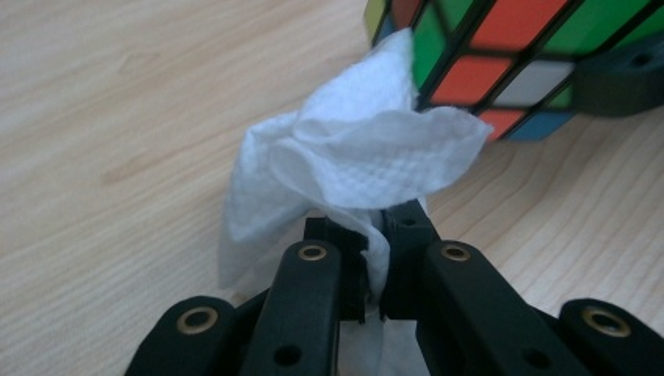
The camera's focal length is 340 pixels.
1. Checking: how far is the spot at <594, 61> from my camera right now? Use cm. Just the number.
8.0
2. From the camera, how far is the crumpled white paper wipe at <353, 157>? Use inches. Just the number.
3.3
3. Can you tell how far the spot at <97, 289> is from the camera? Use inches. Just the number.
4.6
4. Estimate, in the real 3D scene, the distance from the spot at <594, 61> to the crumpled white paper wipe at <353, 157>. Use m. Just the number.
0.061
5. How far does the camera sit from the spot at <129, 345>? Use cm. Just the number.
10.9
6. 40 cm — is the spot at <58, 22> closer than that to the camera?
yes
